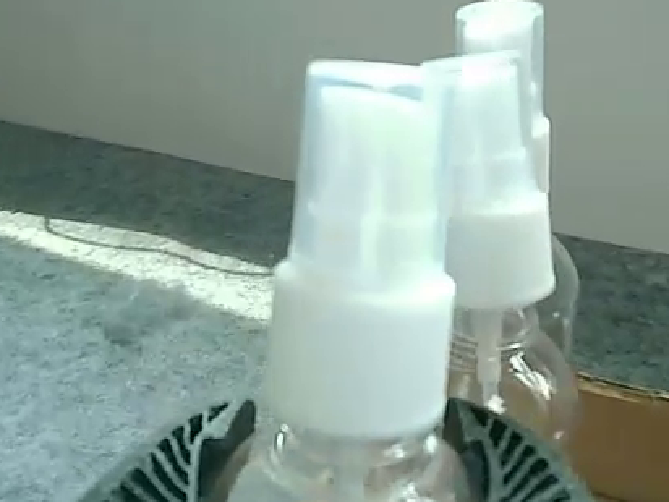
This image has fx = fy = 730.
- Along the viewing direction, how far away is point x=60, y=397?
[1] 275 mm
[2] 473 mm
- 1
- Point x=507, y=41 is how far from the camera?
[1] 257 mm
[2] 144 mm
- 2
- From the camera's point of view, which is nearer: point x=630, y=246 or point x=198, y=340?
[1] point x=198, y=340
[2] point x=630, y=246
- 1
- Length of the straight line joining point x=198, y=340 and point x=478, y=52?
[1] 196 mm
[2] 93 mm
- 1
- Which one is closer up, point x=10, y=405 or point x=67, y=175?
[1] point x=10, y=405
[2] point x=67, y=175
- 1
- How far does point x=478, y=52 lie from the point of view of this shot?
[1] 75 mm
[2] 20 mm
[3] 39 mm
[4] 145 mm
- 4
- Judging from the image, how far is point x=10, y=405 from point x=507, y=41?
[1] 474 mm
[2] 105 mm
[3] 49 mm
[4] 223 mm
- 4
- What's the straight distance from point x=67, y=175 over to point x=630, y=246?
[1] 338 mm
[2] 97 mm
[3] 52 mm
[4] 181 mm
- 1
